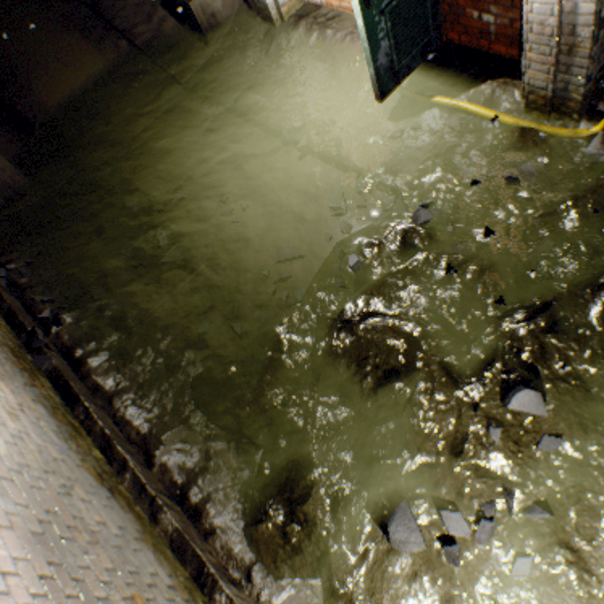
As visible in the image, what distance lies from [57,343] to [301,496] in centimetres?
254

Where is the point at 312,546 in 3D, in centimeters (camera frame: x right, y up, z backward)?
(8, -144, -330)

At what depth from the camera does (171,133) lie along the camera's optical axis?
6.29m

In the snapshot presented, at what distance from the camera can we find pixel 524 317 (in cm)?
343

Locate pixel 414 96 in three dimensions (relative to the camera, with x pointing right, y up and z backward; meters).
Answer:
(1.11, 2.04, -4.83)

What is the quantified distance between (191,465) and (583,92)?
4.05 meters

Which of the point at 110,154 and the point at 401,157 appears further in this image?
the point at 110,154

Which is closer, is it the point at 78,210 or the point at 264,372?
the point at 264,372

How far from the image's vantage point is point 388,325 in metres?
3.64

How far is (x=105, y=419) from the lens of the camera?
13.0 feet

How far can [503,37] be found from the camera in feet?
14.5

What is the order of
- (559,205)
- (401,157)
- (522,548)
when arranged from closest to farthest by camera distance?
(522,548) < (559,205) < (401,157)

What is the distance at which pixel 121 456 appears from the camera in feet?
11.9

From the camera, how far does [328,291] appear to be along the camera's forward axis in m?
4.25

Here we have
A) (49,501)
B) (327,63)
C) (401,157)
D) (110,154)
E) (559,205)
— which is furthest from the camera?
(110,154)

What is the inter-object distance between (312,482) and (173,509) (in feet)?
2.89

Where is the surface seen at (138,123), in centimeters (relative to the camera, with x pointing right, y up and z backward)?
(-209, 232, -651)

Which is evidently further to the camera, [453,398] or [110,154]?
[110,154]

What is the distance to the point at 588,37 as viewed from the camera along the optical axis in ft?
11.1

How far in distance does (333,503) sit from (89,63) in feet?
20.4

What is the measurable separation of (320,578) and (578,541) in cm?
147

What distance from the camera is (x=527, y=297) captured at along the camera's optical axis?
361 cm

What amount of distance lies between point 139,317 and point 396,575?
9.92 ft
